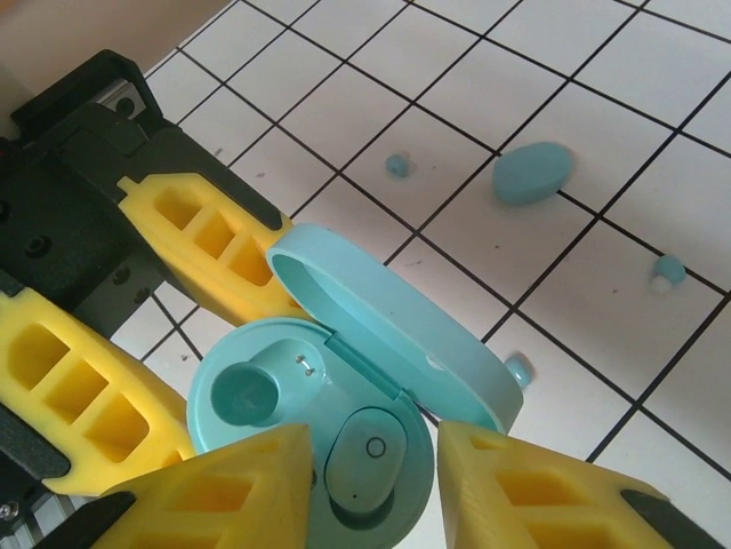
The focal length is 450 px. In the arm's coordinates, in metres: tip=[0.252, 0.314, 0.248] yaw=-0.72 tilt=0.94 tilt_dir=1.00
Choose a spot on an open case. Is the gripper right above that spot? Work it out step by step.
Open case: pixel (394, 321)
Where the gripper would land: (380, 448)
Error right in the image ≈ 0.008 m
Error up in the image ≈ 0.019 m
Image right, in the arm's axes = (cos(yaw), sin(yaw)) = (cos(-0.72), sin(-0.72)) = (0.752, -0.659)
Image up, in the arm's axes = (-sin(yaw), cos(yaw)) = (0.659, 0.752)
Move = error right × image right + error up × image up = 0.008 × (0.752, -0.659) + 0.019 × (0.659, 0.752) = (0.019, 0.009) m
Target = tip + move = (0.252, 0.314) + (0.019, 0.009) = (0.271, 0.323) m
Length of the move = √(0.019² + 0.009²) = 0.021 m
Lined up (within 0.02 m)? 0.021 ≥ 0.02, so no
